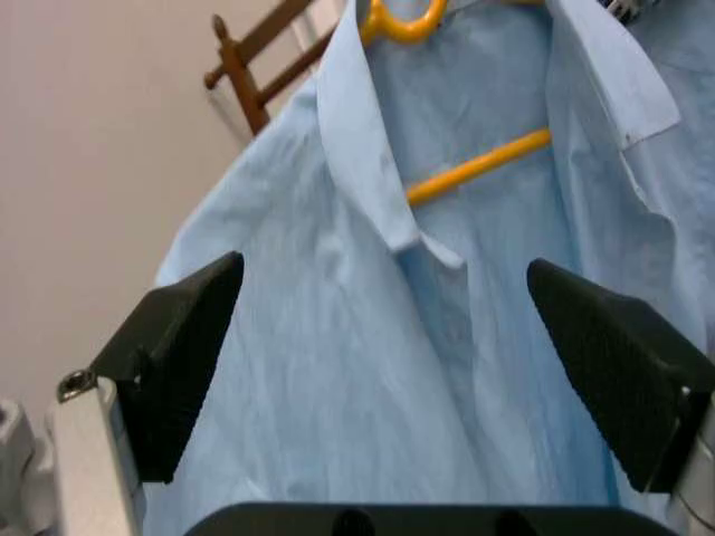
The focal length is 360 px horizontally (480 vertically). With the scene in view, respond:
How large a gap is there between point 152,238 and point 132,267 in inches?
2.13

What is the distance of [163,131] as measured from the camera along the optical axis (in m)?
0.672

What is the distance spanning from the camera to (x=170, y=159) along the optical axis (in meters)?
0.669

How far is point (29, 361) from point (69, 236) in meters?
0.138

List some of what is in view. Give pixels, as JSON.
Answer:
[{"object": "yellow hanger", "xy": [480, 166]}]

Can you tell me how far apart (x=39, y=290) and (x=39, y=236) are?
5.8 cm

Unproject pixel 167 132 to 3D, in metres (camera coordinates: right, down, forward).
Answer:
(-0.353, -0.194, 0.676)

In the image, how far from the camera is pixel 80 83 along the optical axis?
1.867 ft

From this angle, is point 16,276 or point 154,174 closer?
point 16,276

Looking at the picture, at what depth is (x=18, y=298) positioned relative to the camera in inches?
17.53

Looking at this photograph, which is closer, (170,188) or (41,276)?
(41,276)

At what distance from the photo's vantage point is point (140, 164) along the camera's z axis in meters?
0.618

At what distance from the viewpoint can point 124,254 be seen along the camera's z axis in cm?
56.0

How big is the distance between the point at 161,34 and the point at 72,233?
0.387 meters

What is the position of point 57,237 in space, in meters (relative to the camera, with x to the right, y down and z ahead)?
(-0.411, -0.034, 0.494)

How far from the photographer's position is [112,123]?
1.953ft

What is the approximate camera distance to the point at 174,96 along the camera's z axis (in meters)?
0.710
